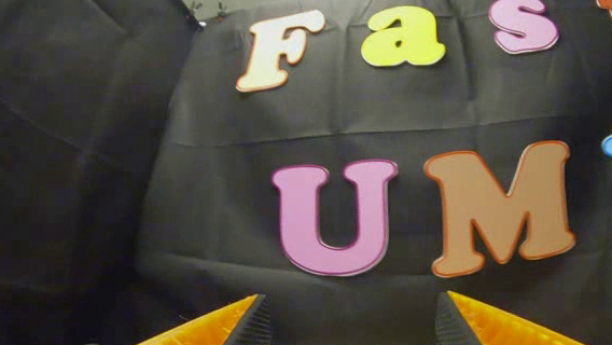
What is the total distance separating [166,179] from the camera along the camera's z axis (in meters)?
0.878

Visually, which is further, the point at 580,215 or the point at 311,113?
the point at 311,113

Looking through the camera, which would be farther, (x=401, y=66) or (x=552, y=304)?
(x=401, y=66)

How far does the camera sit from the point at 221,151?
2.883ft

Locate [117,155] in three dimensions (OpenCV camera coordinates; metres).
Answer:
(-0.477, -0.032, 0.767)

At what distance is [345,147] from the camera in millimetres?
766

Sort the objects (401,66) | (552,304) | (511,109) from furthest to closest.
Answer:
(401,66) → (511,109) → (552,304)

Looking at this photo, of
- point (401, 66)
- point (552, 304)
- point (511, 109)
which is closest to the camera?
point (552, 304)

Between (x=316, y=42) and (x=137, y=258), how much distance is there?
2.759 feet

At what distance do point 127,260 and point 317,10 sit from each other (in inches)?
38.92

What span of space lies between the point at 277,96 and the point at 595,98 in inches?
31.58

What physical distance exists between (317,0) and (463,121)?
0.658 meters

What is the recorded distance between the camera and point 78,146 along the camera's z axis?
0.636 metres

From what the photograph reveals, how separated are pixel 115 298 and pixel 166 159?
0.458 m

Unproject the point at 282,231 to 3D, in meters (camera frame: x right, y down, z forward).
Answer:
(-0.055, 0.153, 0.768)

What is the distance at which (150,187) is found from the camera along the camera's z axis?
880 millimetres

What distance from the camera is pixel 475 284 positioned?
1.912 feet

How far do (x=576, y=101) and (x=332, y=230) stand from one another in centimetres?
64.7

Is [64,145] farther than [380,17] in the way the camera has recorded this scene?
No

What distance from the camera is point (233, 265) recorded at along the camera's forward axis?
77.2 centimetres

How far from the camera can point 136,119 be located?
82.7 cm

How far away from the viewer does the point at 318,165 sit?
780 millimetres

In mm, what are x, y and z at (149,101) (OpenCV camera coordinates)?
(-448, -208, 871)
